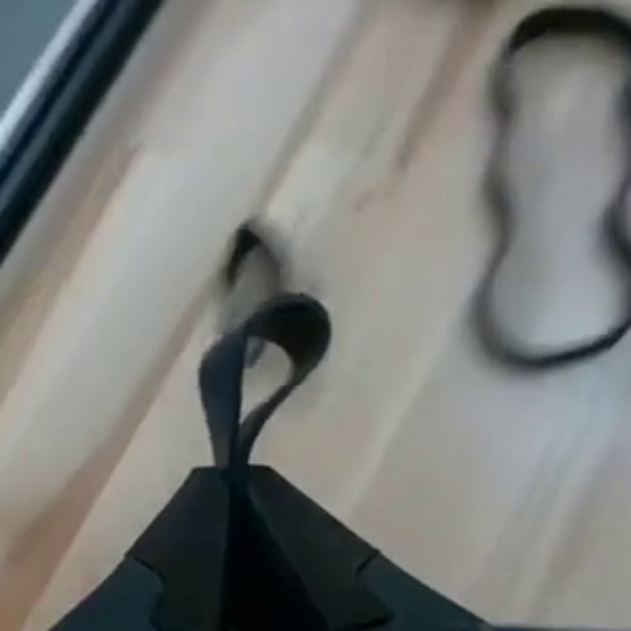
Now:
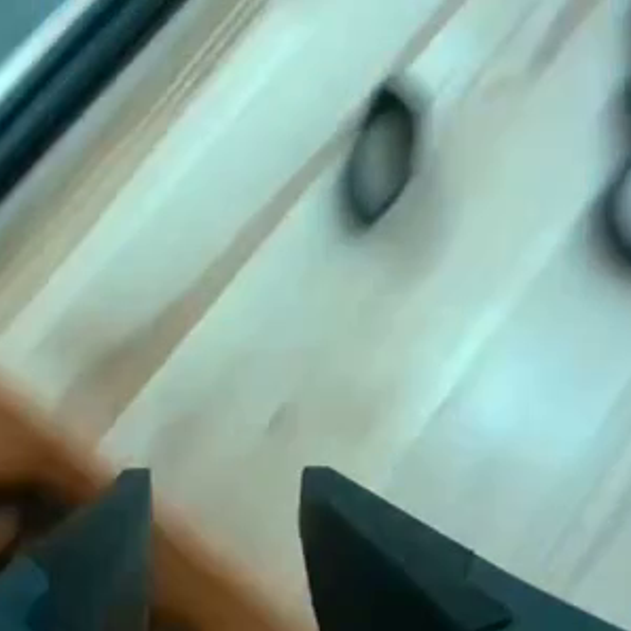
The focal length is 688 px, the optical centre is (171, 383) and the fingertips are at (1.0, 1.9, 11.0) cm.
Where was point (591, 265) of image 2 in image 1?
[473, 370]
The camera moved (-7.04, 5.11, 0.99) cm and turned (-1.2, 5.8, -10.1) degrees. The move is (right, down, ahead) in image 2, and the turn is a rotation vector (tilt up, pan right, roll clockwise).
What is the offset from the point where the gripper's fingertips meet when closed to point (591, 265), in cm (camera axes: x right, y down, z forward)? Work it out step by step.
In image 1: (473, 370)
Lens distortion: small
Without the rotation = (473, 370) rotated by (1.2, -5.8, 10.1) degrees = (392, 402)
Shift in x = 392 - 591 = -199 px
Pixels from centre = 392 - 171 = 221 px
Depth = (focal length · move right - pixels from centre · move ahead) / shift = (688 · (-7.04) - 221 · 0.99) / (-199) = (-4843.52 - 218.79) / (-199) = -5062.31 / (-199) = 25.4 cm
Right of the camera ≈ 15.7 cm
Down from the camera ≈ -4.4 cm
Offset = (right, down, depth) - fingertips = (15.7, -4.4, 25.4) - (1.0, 1.9, 11.0) = (14.7, -6.3, 14.4) cm
Between the fingers? no
